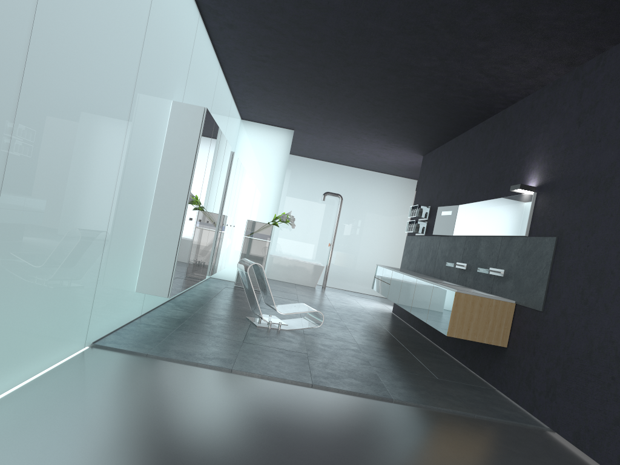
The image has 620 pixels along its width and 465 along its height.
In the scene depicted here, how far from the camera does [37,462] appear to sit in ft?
8.75

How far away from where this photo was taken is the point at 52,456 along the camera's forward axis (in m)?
2.75

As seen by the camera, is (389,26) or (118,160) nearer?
(118,160)

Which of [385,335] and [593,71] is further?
[385,335]

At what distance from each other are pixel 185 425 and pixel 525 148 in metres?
5.55

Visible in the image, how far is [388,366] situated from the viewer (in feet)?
21.5

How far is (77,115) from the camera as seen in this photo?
3.68m

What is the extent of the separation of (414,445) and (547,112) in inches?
178

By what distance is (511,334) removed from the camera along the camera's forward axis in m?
6.32

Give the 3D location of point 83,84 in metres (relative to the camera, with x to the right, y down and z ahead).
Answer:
(-1.55, -1.09, 3.68)

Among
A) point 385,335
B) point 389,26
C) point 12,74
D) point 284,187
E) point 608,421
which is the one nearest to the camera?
point 12,74

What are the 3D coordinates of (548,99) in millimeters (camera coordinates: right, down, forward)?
(2914, -1769, 6566)

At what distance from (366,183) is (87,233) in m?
12.9

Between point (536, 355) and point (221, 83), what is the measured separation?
646 cm

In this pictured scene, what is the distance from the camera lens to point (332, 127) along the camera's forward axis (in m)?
11.5

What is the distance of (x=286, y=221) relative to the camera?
11.8 metres

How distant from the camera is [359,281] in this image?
16592mm

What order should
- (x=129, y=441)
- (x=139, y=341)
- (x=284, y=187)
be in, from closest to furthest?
(x=129, y=441)
(x=139, y=341)
(x=284, y=187)

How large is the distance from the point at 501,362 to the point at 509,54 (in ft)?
11.7

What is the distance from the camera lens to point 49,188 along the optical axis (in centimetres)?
348

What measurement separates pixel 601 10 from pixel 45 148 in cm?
464

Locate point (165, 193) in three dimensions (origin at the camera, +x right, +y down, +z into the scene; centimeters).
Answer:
(-164, -58, 610)

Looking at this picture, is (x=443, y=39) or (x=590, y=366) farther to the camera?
(x=443, y=39)
